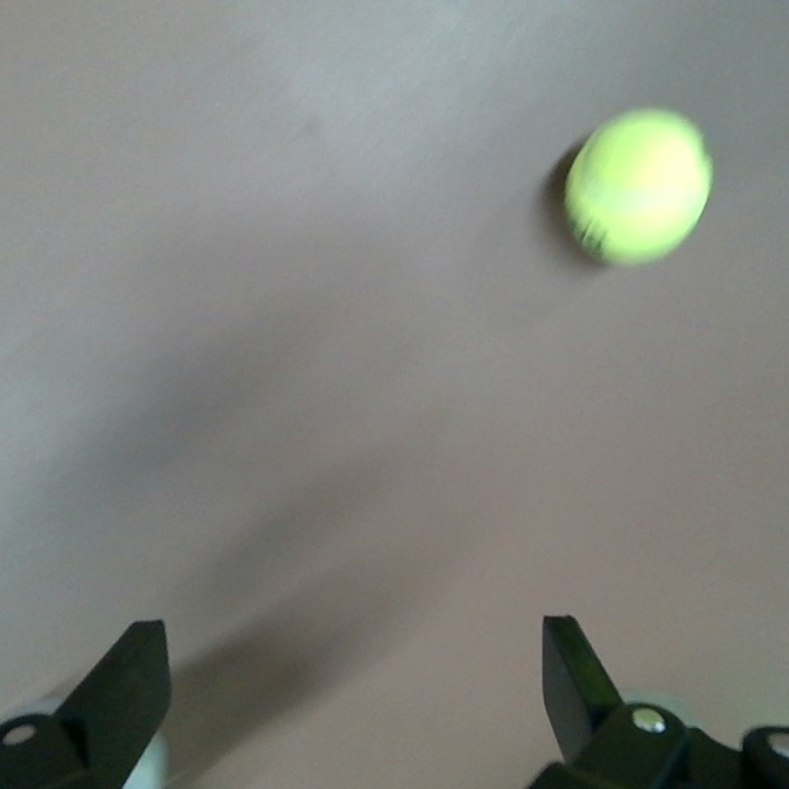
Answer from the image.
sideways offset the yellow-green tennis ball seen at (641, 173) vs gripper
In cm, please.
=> right 12.5 cm
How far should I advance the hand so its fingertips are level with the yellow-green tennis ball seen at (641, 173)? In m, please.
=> 0.146 m
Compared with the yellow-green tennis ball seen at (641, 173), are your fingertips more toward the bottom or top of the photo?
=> bottom
